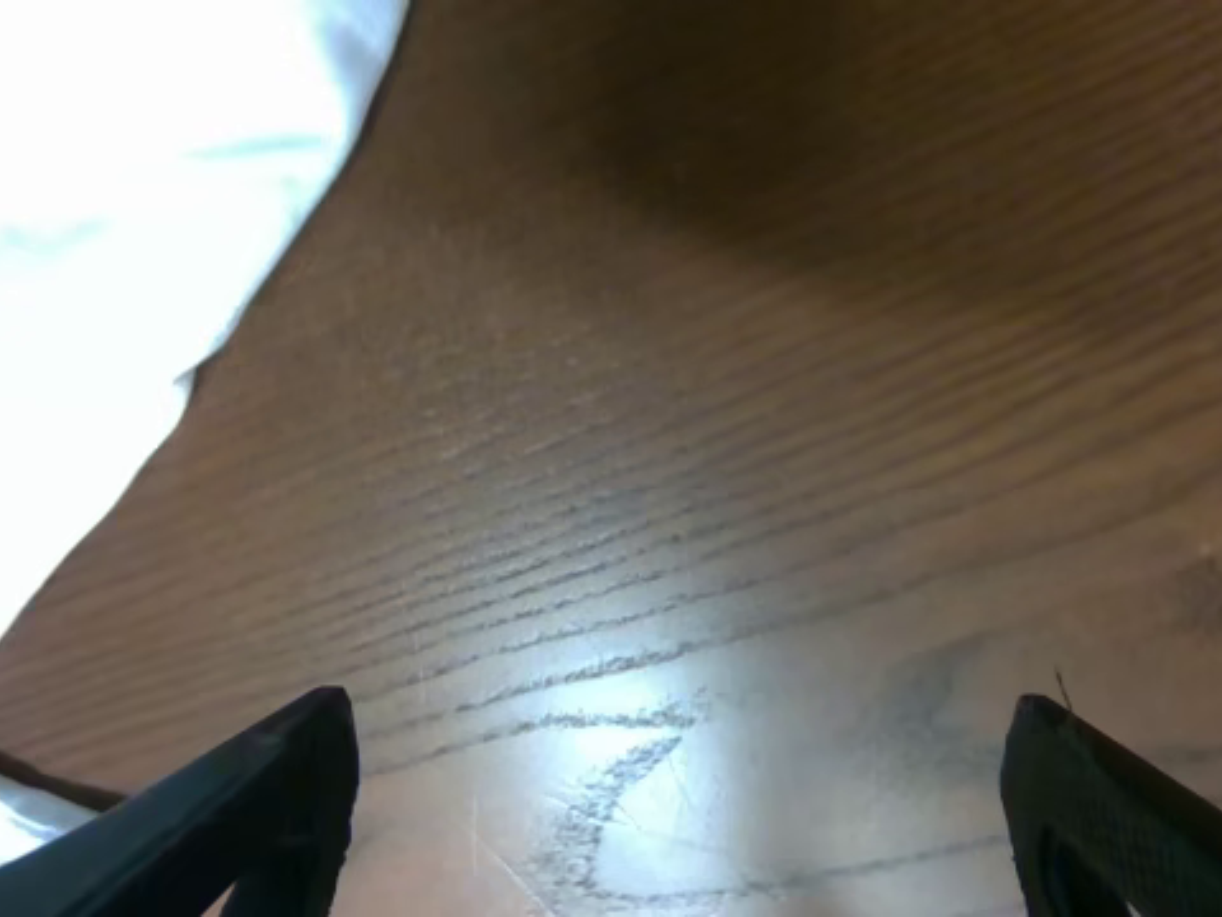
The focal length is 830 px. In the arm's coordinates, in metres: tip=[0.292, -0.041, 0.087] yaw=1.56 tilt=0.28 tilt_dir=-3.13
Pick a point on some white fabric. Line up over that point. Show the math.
White fabric: at (113, 136)
Where the gripper would land: (684, 540)
Offset right in the picture ≈ -0.125 m
Offset up in the picture ≈ 0.090 m
Picture right, in the arm's axes = (cos(yaw), sin(yaw)) = (cos(1.56), sin(1.56)) = (0.011, 1.000)
Picture up, in the arm's axes = (-sin(yaw), cos(yaw)) = (-1.000, 0.011)
Move = offset right · picture right + offset up · picture up = -0.125 · (0.011, 1.000) + 0.090 · (-1.000, 0.011) = (-0.091, -0.124) m
Goal = tip + move = (0.292, -0.041) + (-0.091, -0.124) = (0.201, -0.165) m
Length of the move = √((-0.091)² + (-0.124)²) = 0.154 m
Lined up before moving (within 0.02 m)? 0.154 ≥ 0.02, so no
